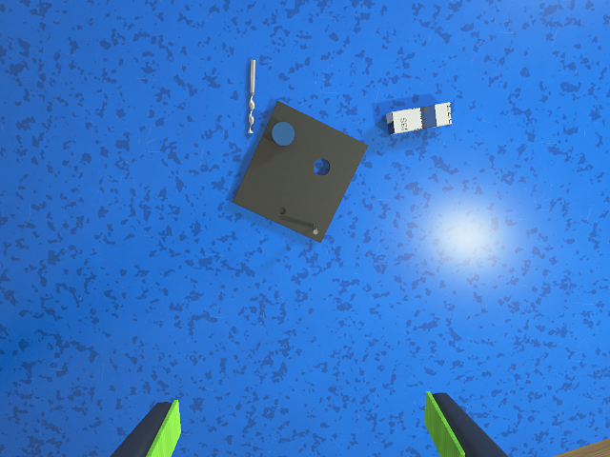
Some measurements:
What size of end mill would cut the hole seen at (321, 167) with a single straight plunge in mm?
roughly 17 mm
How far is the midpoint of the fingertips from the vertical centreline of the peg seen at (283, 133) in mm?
roughly 115 mm
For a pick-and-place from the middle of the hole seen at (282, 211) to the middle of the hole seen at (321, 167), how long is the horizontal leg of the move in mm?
roughly 58 mm
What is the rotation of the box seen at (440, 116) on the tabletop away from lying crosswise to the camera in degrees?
roughly 10 deg
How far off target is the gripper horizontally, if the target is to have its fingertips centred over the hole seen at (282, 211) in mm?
roughly 42 mm
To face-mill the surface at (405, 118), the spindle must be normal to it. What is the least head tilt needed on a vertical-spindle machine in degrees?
roughly 0 deg
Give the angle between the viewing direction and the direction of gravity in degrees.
roughly 10 deg
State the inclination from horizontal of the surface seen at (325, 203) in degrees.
roughly 0 deg
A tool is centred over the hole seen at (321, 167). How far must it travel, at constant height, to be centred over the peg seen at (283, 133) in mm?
roughly 48 mm
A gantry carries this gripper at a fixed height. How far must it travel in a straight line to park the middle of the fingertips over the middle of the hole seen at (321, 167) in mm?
roughly 88 mm
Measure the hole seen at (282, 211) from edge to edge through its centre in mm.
roughly 7 mm
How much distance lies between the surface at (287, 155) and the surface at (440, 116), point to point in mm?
roughly 150 mm
